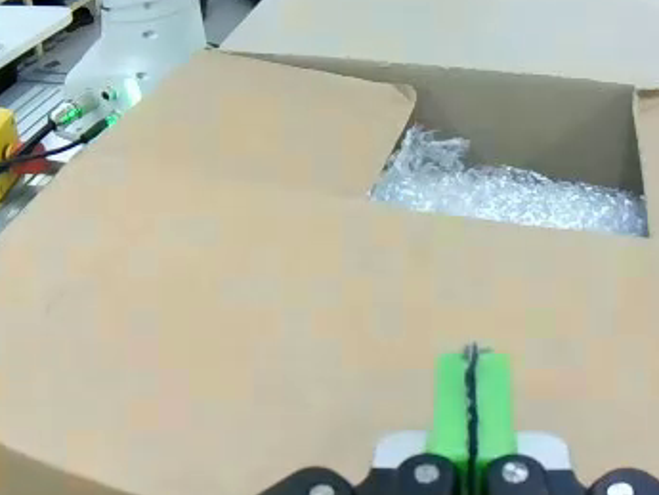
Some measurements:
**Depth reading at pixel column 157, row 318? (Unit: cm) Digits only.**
19.8

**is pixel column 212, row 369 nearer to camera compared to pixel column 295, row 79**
yep

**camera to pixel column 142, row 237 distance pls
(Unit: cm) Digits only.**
22.8

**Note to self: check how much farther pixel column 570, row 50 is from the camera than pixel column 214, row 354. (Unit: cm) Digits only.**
14.4

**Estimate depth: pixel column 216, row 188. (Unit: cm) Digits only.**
24.8

